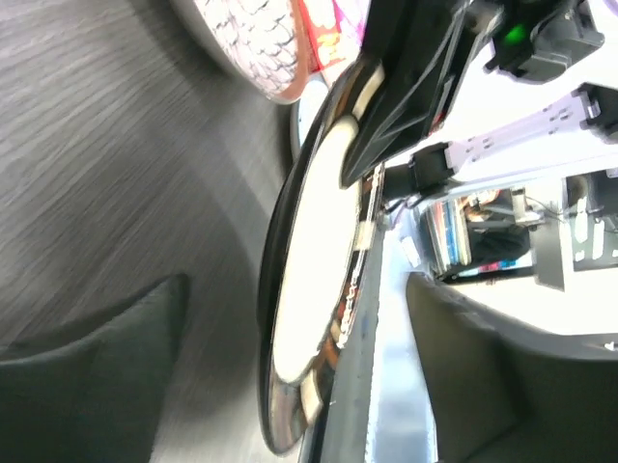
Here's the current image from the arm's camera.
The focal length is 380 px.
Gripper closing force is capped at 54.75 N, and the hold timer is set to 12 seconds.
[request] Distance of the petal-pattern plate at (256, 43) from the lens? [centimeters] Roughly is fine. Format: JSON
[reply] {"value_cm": 34}
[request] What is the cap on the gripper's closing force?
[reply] The gripper's closing force is capped at 54.75 N.
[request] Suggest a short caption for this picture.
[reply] Robot gripper holding a plate on edge
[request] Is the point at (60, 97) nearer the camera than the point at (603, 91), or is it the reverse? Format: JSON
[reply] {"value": "point at (60, 97)"}
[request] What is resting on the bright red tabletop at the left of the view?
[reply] The surface at the left is dark grey with a wood-like grain, not bright red.
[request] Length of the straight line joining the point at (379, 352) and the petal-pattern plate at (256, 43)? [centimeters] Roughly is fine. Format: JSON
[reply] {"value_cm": 42}
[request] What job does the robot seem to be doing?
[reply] Handling or moving a plate
